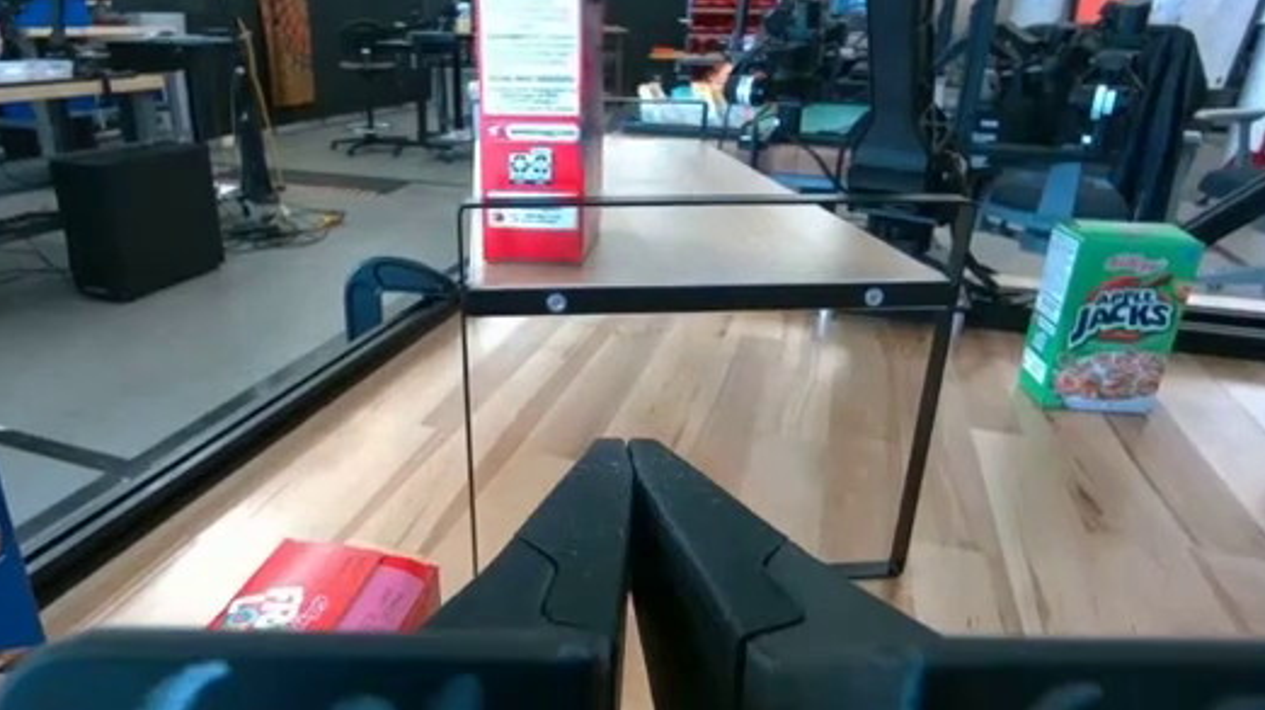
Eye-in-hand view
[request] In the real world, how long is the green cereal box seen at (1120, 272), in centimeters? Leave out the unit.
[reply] 12.6
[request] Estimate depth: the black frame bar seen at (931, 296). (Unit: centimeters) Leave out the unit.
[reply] 31.6
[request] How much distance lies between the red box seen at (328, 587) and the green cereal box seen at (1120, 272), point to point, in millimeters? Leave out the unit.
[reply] 538
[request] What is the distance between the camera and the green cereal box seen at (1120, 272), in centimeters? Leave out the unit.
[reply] 50.4
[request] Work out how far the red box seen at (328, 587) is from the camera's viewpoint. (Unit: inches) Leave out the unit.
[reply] 6.9
